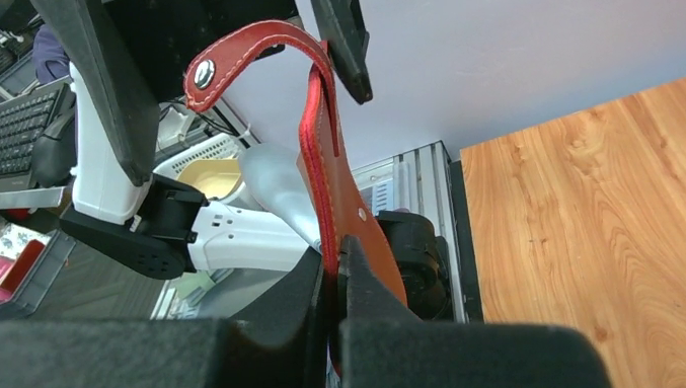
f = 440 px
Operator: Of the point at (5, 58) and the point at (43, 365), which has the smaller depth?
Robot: point at (43, 365)
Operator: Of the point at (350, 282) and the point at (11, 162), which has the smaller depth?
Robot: point at (350, 282)
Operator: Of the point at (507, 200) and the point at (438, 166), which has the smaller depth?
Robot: point at (507, 200)
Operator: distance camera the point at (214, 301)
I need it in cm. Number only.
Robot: 77.2
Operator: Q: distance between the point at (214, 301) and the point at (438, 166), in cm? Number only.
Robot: 45.1
